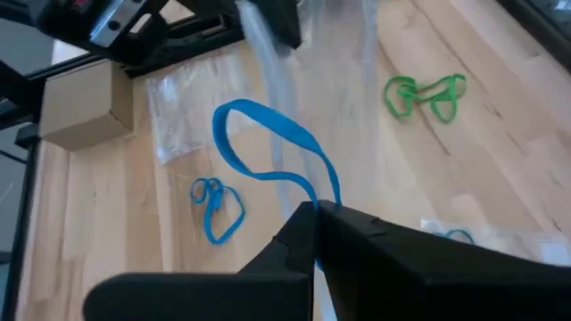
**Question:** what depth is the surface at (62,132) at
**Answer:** 388 mm

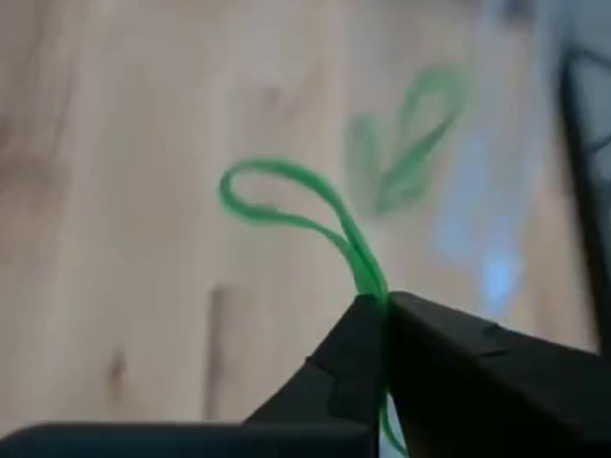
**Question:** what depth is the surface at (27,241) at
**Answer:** 303 mm

